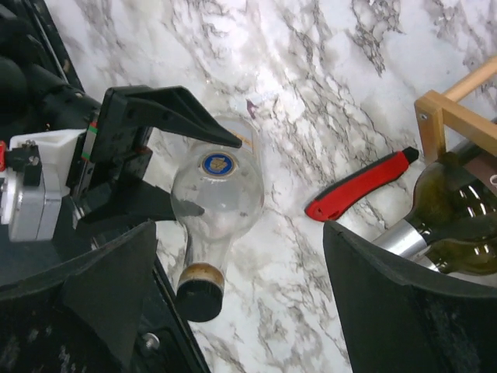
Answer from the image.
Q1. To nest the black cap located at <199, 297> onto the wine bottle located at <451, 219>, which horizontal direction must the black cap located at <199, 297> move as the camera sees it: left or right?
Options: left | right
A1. right

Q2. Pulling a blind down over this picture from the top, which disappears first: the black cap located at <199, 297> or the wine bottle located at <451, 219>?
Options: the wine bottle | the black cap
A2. the wine bottle

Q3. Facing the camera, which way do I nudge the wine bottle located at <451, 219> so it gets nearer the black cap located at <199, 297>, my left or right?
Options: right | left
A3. right

